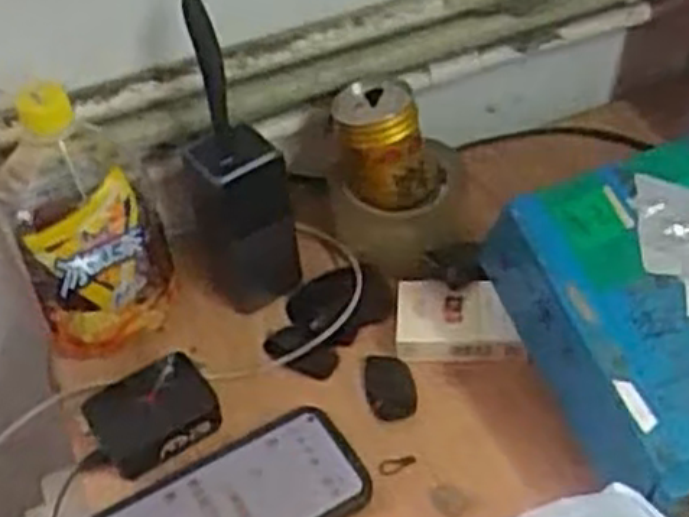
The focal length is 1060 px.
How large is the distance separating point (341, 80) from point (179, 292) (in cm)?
19.3

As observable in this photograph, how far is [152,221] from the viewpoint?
0.71 metres

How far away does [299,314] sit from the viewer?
2.470ft

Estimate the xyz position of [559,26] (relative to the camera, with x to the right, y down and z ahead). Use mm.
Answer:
(168, -181, 818)

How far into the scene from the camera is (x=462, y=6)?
2.493 feet

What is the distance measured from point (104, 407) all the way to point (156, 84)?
0.22m

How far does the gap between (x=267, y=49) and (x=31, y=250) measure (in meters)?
0.21

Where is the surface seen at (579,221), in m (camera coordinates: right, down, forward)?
(0.137, -0.021, 0.611)

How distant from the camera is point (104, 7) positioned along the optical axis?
2.346 ft

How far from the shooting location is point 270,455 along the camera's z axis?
66.1cm

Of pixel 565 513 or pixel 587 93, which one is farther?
pixel 587 93

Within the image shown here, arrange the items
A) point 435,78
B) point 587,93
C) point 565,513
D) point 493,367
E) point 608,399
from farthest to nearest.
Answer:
1. point 587,93
2. point 435,78
3. point 493,367
4. point 608,399
5. point 565,513

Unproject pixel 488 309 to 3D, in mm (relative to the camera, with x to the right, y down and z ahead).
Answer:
(100, 35, 730)

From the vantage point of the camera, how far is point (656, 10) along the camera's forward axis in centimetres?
84.7

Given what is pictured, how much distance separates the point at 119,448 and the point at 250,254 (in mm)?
156

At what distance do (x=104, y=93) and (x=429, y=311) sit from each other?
26.4 centimetres

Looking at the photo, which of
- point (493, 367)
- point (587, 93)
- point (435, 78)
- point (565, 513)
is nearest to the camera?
point (565, 513)

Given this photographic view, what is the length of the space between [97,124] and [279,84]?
133 millimetres

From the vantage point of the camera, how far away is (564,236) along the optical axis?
0.61m

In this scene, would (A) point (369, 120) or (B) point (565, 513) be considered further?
(A) point (369, 120)

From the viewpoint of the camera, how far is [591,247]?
1.996 ft

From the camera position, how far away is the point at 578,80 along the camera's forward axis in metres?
0.89

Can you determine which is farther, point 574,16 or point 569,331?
point 574,16
